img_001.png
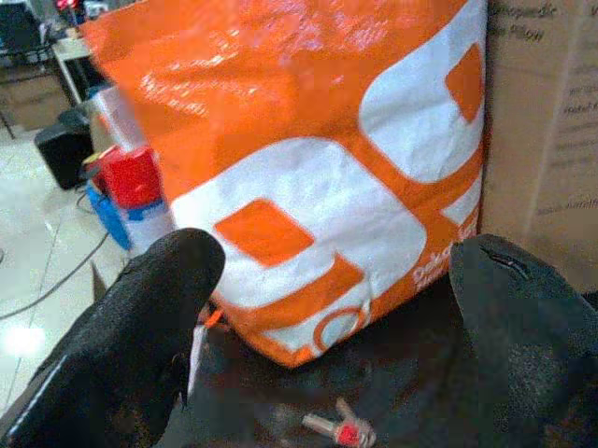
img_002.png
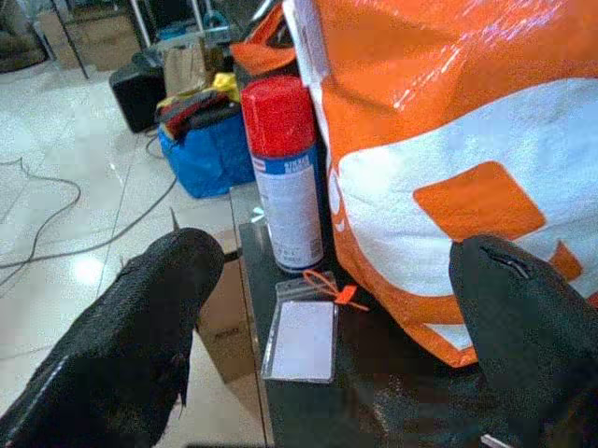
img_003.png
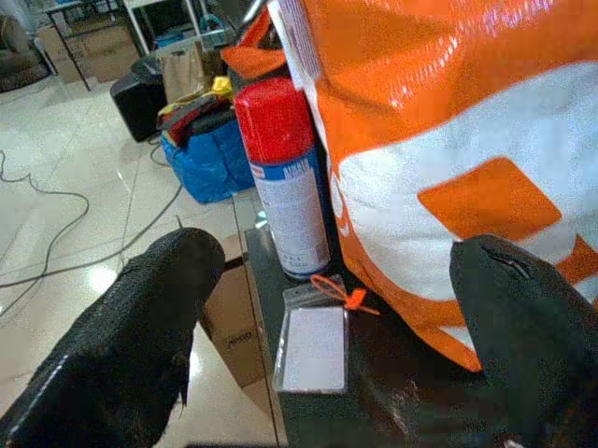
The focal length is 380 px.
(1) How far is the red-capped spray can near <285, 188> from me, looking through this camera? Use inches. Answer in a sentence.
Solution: From the viewpoint of this photo, the red-capped spray can near <285, 188> is 12.5 inches away.
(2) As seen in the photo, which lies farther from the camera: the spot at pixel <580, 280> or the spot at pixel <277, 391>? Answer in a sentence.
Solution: In terms of distance to the camera, between the spot at pixel <580, 280> and the spot at pixel <277, 391> the larger belongs to the spot at pixel <277, 391>.
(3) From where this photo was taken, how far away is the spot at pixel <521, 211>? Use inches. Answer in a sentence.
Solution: The camera sees the spot at pixel <521, 211> at a depth of 7.7 inches.
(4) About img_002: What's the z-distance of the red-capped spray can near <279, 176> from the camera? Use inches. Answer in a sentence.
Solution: The photo places the red-capped spray can near <279, 176> at a depth of 12.7 inches.
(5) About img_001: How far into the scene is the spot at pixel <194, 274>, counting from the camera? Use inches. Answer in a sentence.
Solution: The spot at pixel <194, 274> sits 3.5 inches from the camera.
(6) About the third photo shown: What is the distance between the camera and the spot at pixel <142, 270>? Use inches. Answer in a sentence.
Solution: The z-distance from the camera to the spot at pixel <142, 270> is 3.0 inches.
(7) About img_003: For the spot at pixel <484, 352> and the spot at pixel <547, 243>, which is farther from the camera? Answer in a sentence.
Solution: For the spot at pixel <484, 352> versus the spot at pixel <547, 243>, the deeper object is the spot at pixel <547, 243>.
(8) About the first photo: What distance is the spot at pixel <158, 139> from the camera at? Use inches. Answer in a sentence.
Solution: The photo places the spot at pixel <158, 139> at a depth of 10.7 inches.
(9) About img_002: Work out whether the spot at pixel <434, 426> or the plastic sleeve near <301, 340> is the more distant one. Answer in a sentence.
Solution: Between the spot at pixel <434, 426> and the plastic sleeve near <301, 340>, the more distant from the lens is the plastic sleeve near <301, 340>.
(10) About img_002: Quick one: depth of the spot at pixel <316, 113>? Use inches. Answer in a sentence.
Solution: Seen from the camera, the spot at pixel <316, 113> lies at a depth of 11.1 inches.
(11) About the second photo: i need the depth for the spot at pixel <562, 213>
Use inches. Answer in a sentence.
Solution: In camera coordinates, the spot at pixel <562, 213> has a depth of 8.3 inches.
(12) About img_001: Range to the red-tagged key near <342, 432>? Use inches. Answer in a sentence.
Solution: From where the picture was taken, the red-tagged key near <342, 432> is about 12.6 inches away.
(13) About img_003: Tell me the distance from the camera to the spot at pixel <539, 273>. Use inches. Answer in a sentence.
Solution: Seen from the camera, the spot at pixel <539, 273> lies at a depth of 2.8 inches.
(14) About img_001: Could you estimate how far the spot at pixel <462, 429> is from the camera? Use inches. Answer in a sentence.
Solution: Measured from the camera, the spot at pixel <462, 429> is 12.2 inches away.
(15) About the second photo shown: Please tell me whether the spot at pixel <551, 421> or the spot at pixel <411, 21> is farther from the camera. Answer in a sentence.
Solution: Measured from the camera, the farther of the spot at pixel <551, 421> and the spot at pixel <411, 21> is the spot at pixel <411, 21>.
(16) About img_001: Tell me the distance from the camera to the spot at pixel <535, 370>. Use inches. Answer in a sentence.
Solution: The camera sees the spot at pixel <535, 370> at a depth of 2.5 inches.
